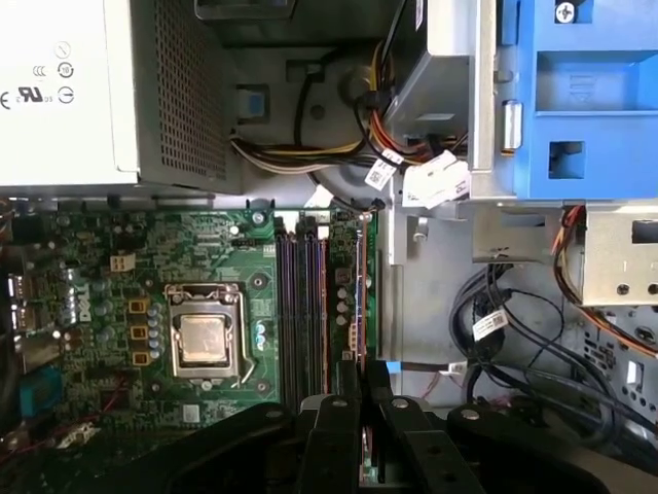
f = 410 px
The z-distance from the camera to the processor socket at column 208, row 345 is 28 cm.
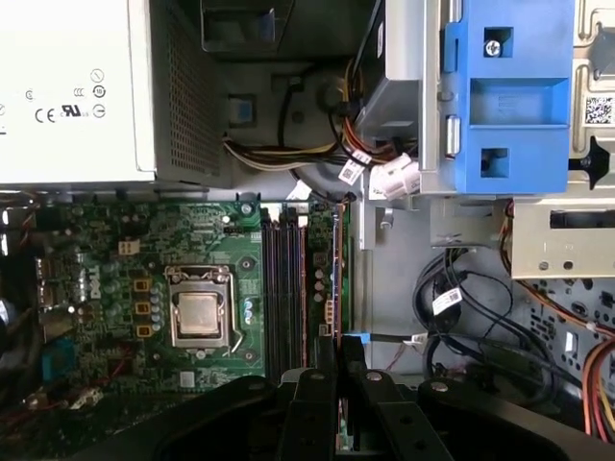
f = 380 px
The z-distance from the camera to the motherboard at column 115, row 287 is 30 cm.
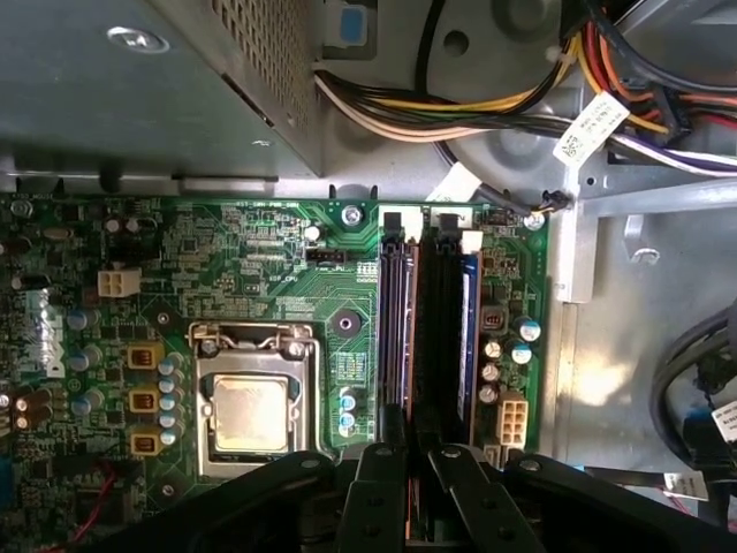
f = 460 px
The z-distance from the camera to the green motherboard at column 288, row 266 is 18 cm.
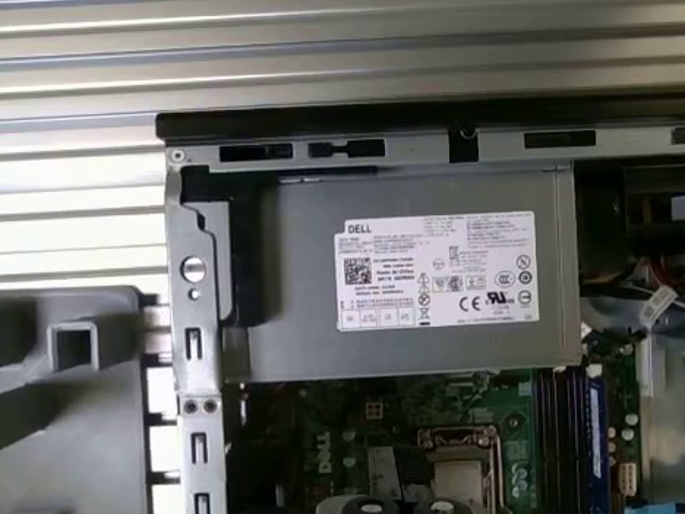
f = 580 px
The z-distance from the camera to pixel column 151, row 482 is 37 cm.
